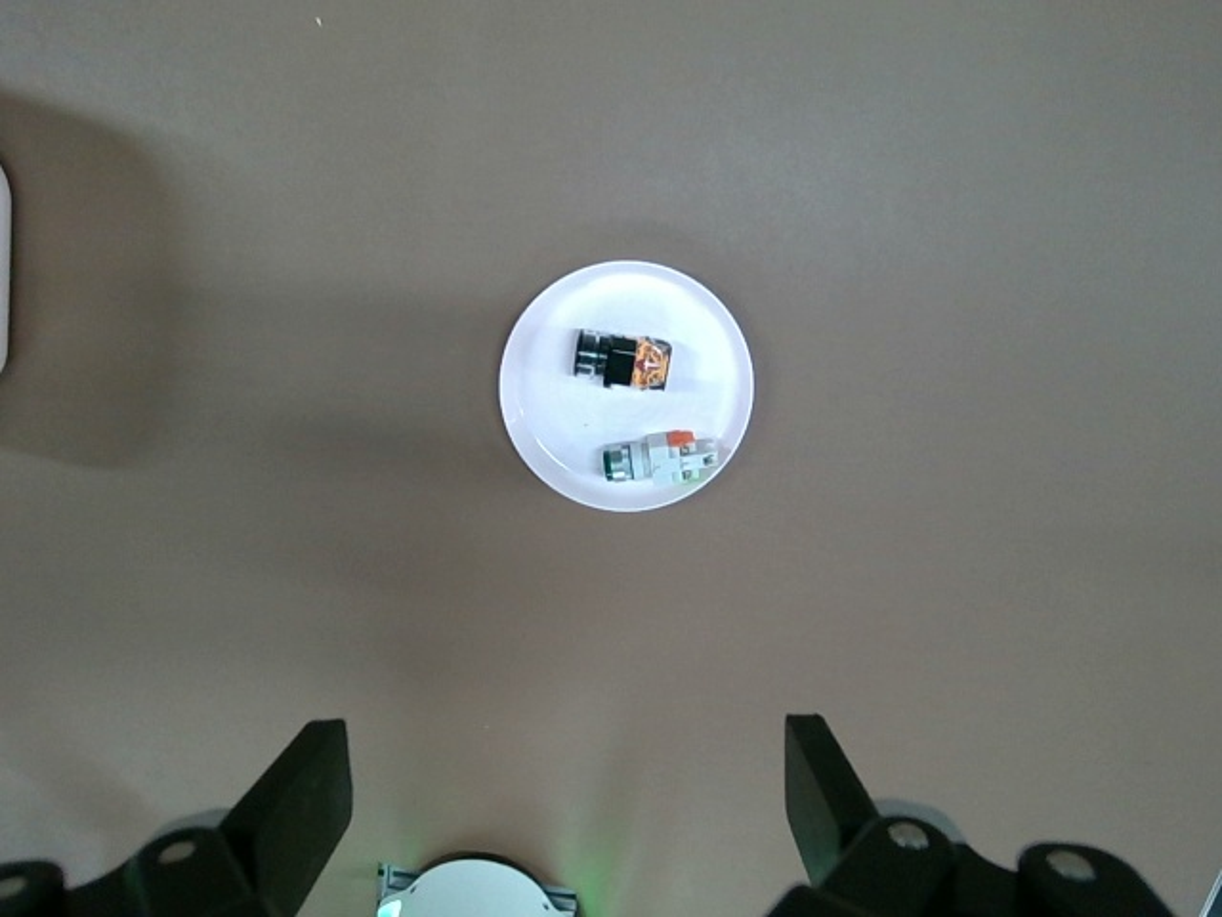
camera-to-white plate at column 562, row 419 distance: 55.6 centimeters.
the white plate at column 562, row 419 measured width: 18.4 centimeters.
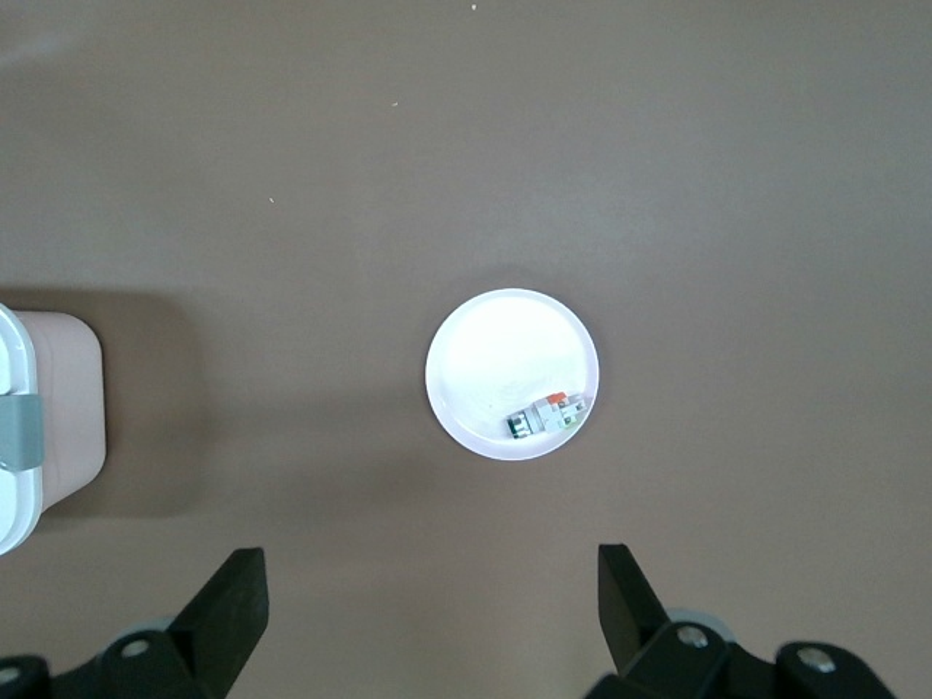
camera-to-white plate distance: 61.0 centimeters.
